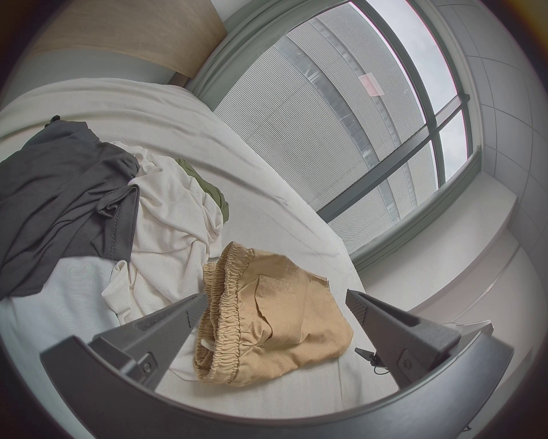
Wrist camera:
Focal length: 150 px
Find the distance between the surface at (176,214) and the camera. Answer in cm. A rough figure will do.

~17 centimetres

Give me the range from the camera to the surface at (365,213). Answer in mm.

~1427 millimetres

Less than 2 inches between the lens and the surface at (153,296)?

no

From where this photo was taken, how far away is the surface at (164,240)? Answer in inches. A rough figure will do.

~6 inches

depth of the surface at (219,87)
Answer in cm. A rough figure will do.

~72 centimetres

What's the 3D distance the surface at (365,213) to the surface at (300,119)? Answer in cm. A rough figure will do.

~114 centimetres

